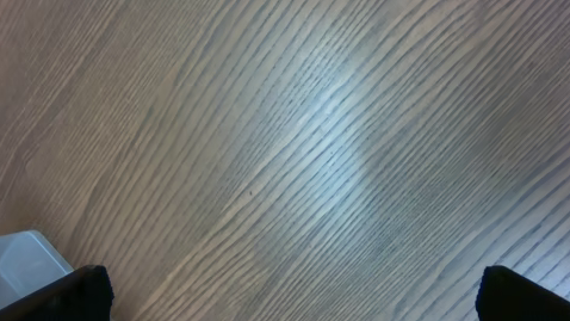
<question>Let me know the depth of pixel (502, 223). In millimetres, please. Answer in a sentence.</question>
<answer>I'd estimate 298 mm.</answer>
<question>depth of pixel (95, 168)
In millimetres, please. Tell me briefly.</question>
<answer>Somewhere near 401 mm.</answer>
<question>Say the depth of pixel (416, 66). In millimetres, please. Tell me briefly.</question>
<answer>303 mm.</answer>
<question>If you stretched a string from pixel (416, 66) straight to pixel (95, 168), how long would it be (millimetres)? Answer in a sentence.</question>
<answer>It's about 326 mm.</answer>
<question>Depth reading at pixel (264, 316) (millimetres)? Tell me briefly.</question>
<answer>Estimated at 365 mm.</answer>
